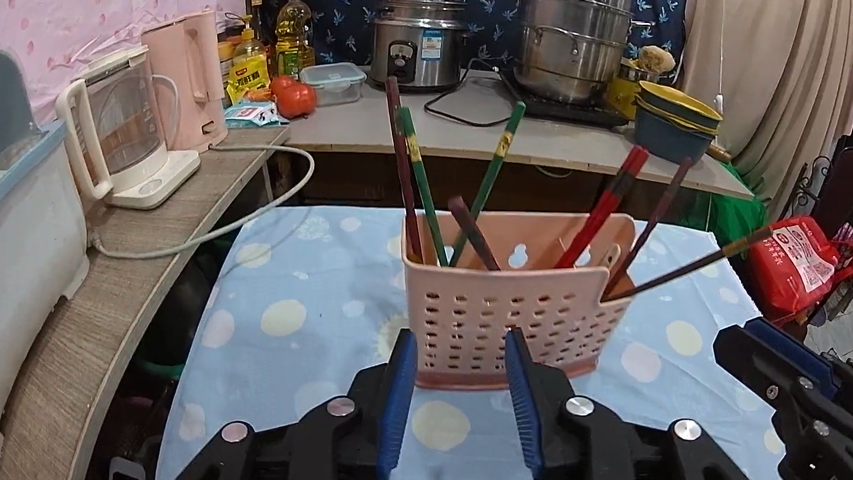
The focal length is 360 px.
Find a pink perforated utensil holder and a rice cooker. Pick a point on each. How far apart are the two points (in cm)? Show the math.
Pink perforated utensil holder: pixel (507, 315), depth ≈ 24.7 cm
Rice cooker: pixel (418, 43), depth ≈ 76.1 cm
Offset in the image plane ≈ 53.5 cm
Depth offset = 76.1 - 24.7 = 51.4 cm
Distance = sqrt(offset in the image plane^2 + depth offset^2) = sqrt(53.5^2 + 51.4^2) = 74.2 cm
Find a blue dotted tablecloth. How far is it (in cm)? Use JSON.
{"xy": [295, 309], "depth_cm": 35.6}
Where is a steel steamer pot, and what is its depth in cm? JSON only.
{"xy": [572, 38], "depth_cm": 67.0}
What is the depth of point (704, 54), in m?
0.824
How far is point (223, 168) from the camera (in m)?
0.459
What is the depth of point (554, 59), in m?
0.721
